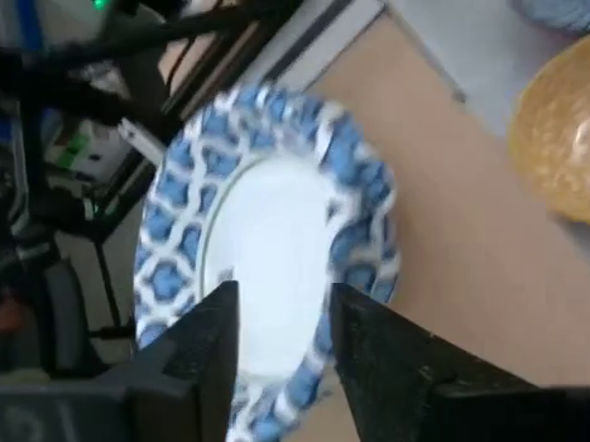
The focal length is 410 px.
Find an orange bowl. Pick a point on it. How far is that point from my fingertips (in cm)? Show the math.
Where the fingertips would meet: pixel (283, 299), depth: about 10.9 cm
Orange bowl: pixel (577, 128), depth: about 28.6 cm
Ahead = object depth - fingertip depth = 28.6 - 10.9 = 17.7 cm
Right of the fingertips: about 22.5 cm
Down from the fingertips: about -9.0 cm
Straight-line distance = sqrt(ahead^2 + right^2 + down^2) = sqrt(17.7^2 + 22.5^2 + (-9.0)^2) = 30.0 cm
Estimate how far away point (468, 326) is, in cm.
20.0
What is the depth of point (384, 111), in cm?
24.3
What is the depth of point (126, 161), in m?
0.667
